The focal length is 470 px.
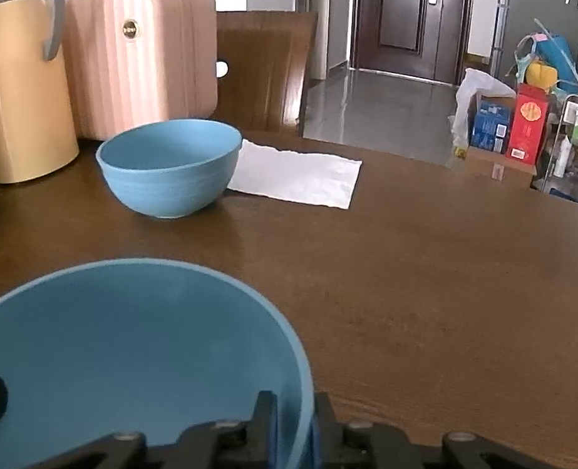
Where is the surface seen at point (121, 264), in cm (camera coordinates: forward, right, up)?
(18.6, -7.0, -1.1)

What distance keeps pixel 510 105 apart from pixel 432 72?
2966mm

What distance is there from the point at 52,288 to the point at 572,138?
6.594ft

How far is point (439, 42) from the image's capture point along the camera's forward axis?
174.37 inches

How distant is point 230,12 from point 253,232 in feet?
1.90

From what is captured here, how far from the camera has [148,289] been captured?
0.620 ft

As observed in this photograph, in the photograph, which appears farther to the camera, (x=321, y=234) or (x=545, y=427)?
(x=321, y=234)

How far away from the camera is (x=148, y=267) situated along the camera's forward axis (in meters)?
0.19

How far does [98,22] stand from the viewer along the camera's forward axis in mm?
556

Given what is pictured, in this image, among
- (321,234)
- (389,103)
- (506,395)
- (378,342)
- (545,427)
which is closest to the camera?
(545,427)

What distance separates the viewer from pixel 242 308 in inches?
6.74

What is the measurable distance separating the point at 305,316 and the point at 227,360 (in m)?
0.18

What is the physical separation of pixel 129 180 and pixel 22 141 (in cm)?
26.1

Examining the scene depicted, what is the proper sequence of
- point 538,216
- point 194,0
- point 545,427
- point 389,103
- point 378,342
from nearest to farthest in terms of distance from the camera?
point 545,427, point 378,342, point 538,216, point 194,0, point 389,103

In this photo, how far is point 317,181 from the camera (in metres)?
0.56

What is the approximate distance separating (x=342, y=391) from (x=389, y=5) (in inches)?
195.71

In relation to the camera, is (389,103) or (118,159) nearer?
(118,159)

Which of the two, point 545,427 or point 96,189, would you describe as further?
point 96,189

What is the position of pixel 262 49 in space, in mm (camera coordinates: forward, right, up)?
(820, -50, 349)

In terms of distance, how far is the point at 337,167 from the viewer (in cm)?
59.9

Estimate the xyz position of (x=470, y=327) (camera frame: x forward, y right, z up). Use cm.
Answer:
(34.8, 14.6, -7.3)

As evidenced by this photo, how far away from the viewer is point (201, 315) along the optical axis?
0.18 metres

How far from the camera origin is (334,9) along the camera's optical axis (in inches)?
167.45
